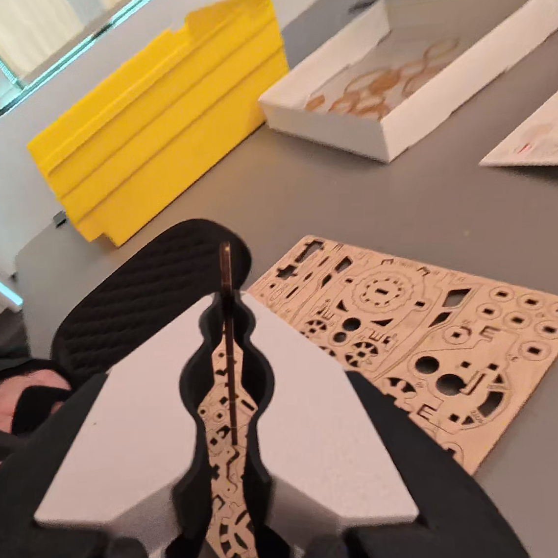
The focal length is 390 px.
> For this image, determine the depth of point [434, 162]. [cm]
30.0
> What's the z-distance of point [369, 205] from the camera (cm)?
29.8
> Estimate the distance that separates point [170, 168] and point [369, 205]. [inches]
9.0
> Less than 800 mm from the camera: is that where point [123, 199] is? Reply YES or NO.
YES
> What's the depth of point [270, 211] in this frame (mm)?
345
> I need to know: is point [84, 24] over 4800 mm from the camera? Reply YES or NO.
NO
